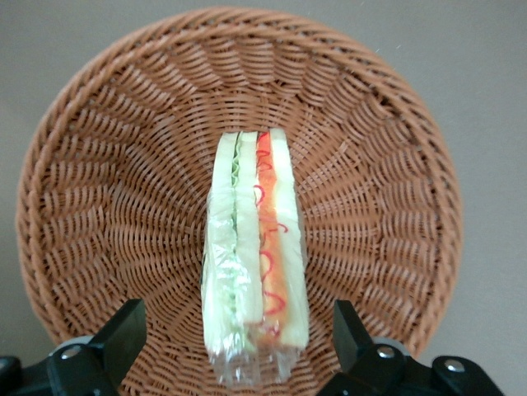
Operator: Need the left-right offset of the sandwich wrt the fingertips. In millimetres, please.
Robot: 7 millimeters to the right
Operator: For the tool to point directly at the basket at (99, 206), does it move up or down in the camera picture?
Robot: Up
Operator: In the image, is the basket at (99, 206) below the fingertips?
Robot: No
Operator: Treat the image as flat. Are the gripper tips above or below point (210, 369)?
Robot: Above
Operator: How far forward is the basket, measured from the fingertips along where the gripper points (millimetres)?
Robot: Approx. 95 millimeters
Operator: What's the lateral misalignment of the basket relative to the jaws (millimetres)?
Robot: 119 millimeters to the left
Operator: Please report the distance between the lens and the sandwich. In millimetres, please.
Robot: Approx. 156 millimeters
